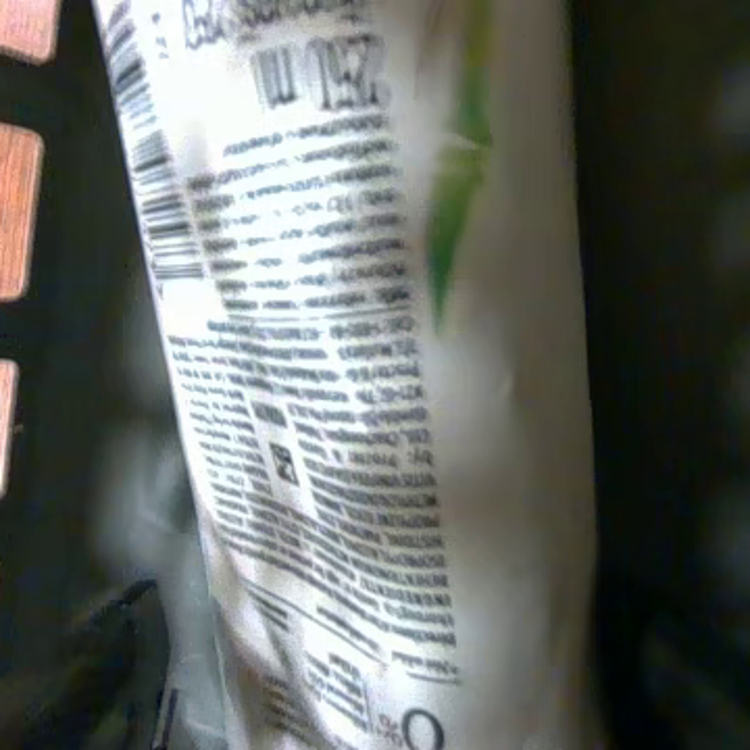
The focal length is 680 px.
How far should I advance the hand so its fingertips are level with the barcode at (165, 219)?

10 mm.

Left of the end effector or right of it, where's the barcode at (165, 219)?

Left.

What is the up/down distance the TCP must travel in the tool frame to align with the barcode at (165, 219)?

Up 54 mm.

